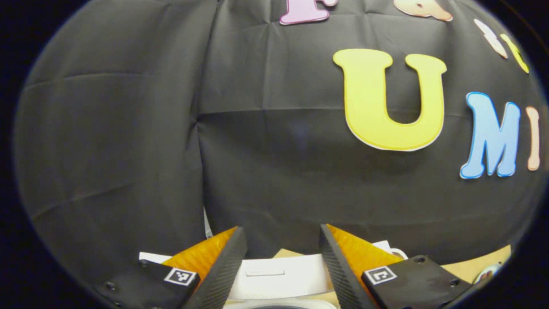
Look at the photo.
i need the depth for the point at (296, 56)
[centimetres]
50.4 centimetres, roughly.
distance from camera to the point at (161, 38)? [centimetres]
It's about 45.7 centimetres away.
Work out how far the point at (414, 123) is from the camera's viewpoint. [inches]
Around 14.9 inches.
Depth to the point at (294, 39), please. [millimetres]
Estimated at 496 millimetres.
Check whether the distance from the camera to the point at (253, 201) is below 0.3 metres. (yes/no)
no
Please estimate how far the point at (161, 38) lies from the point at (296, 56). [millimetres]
Looks like 537 millimetres.
